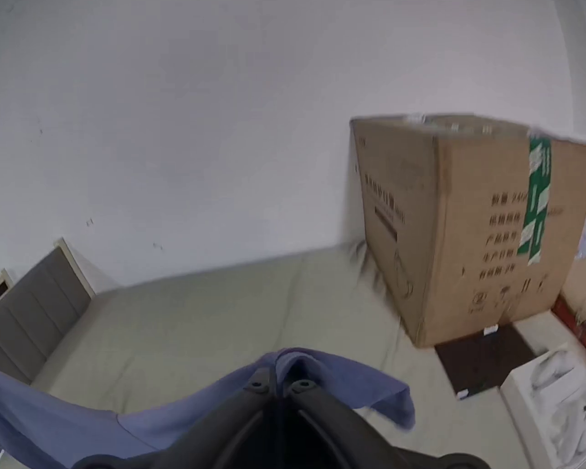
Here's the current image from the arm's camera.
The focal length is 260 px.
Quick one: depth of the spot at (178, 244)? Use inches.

43.1 in.

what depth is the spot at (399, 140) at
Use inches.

20.6 in.

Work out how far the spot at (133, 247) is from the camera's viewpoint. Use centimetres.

108.8 cm.

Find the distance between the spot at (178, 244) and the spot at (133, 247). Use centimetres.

24.8 cm.

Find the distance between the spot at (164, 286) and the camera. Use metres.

1.083 m.

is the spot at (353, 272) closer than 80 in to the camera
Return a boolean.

True

